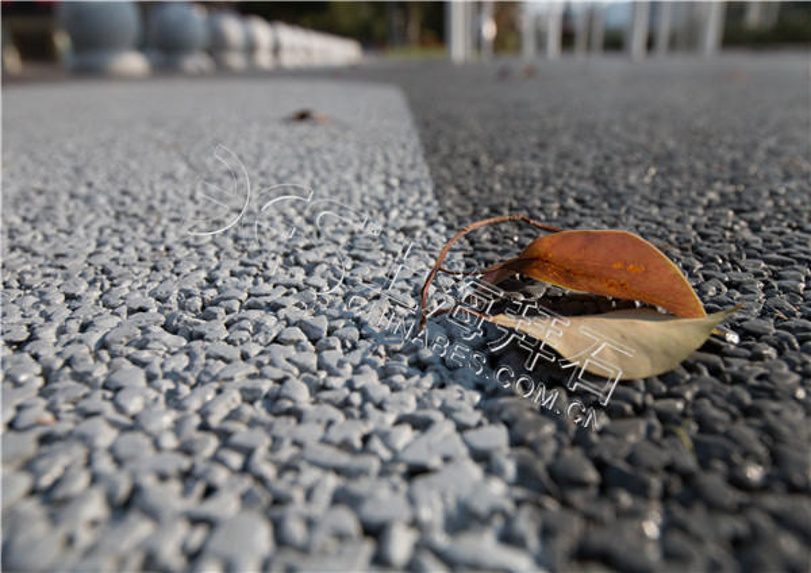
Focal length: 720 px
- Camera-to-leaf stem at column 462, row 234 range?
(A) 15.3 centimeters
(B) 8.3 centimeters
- (A)
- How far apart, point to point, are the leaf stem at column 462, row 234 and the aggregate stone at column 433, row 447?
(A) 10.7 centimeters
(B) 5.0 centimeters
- (B)
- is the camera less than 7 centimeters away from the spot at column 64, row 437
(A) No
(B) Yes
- (A)
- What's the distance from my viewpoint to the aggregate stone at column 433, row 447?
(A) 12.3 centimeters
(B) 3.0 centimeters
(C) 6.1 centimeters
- (A)
